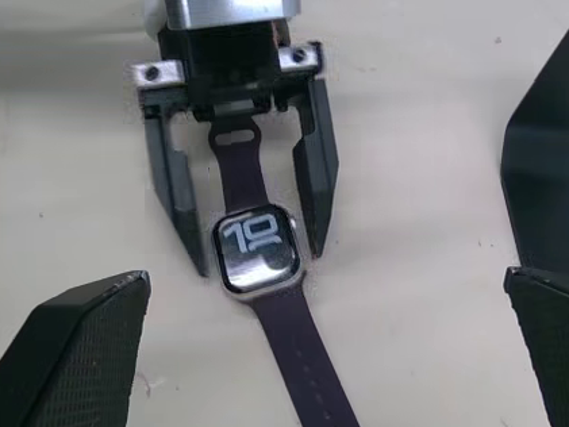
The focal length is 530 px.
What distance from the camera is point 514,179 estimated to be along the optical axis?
29.6cm

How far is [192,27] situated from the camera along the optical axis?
171mm

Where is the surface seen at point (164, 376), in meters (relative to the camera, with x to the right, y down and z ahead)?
(-0.049, 0.067, 0.216)

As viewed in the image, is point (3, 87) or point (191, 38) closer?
point (191, 38)

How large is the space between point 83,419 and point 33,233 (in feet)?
0.666

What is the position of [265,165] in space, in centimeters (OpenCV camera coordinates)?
(-1.0, -2.4, 27.6)

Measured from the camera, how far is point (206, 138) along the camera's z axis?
0.281 m

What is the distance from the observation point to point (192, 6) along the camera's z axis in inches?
6.59

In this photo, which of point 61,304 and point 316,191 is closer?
point 61,304

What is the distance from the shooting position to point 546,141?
0.990ft

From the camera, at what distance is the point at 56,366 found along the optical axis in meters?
0.063

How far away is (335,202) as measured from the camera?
10.86 inches

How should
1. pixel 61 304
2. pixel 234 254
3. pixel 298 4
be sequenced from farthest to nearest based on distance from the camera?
pixel 234 254
pixel 298 4
pixel 61 304

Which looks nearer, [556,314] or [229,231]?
[556,314]

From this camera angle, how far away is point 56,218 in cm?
25.4

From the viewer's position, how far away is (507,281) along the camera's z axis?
0.102 meters

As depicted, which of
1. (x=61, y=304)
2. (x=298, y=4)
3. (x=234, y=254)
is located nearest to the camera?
(x=61, y=304)

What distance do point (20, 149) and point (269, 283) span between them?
0.503 ft

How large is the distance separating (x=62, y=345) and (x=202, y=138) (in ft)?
0.731

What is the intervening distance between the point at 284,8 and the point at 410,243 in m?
0.140

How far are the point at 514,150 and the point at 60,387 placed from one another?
0.959ft

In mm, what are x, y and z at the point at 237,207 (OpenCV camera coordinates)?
(-23, -3, 255)

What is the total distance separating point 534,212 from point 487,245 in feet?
0.113
